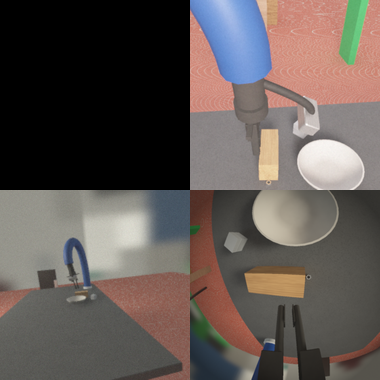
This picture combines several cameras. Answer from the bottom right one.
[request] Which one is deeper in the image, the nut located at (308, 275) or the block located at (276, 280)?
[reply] The nut.
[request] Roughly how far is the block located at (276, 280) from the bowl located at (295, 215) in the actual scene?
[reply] About 0.125 meters.
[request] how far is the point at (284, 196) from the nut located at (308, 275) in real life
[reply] About 0.172 meters.
